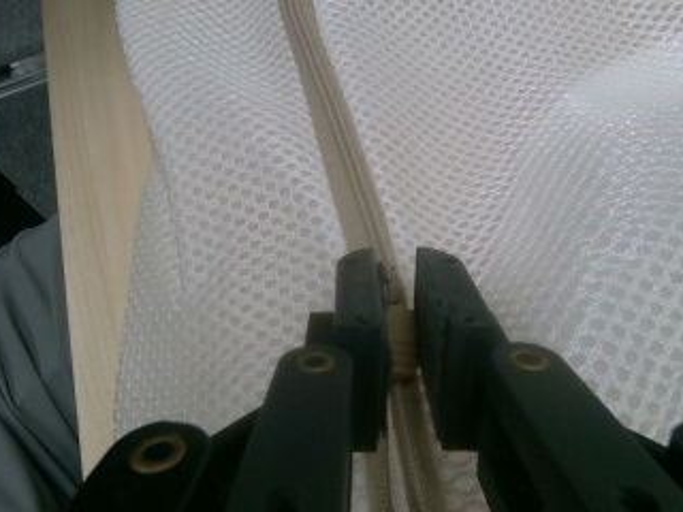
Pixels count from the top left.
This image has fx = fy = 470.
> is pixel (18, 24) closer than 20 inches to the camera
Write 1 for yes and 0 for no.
0
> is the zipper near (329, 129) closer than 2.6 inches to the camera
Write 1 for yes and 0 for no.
0
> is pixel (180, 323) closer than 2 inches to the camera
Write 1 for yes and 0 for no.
0
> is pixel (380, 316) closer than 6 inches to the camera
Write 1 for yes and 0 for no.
1
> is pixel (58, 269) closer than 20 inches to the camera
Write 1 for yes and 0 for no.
1
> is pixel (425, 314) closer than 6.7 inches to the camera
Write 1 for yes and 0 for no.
1
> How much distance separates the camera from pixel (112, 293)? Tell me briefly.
Maybe 6.9 inches.
